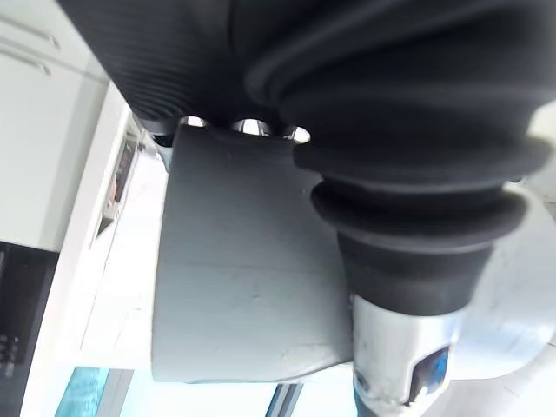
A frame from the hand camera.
pixel column 221, row 347 z-depth (inches) ... 3.0
pixel column 275, row 232 range from camera (inches) ... 3.1
nearer to lens (pixel column 416, row 148 / pixel column 288, row 144) ... pixel column 416, row 148
range to pixel column 168, row 12 (inches) ... 2.1
pixel column 399, row 259 distance from lens (inches) ... 2.4
camera-to-pixel column 257, row 270 distance (inches) ... 3.0
distance between pixel column 168, row 12 and pixel column 257, row 270 (inches) ... 2.5
